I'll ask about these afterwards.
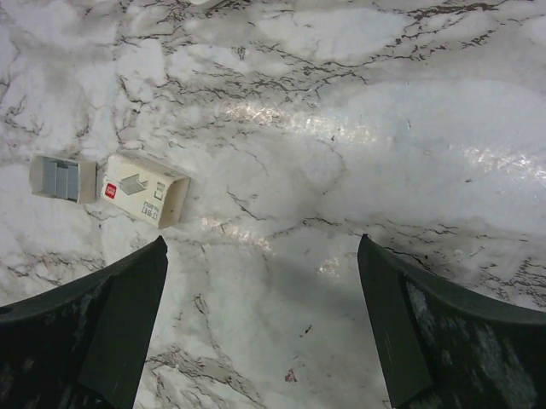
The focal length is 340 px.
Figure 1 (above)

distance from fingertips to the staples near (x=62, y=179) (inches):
6.9
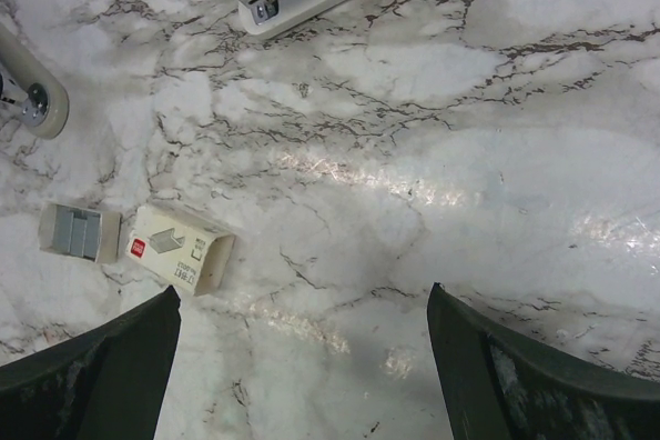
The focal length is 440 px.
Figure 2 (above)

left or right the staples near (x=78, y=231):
left
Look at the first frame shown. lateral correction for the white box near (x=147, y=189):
left
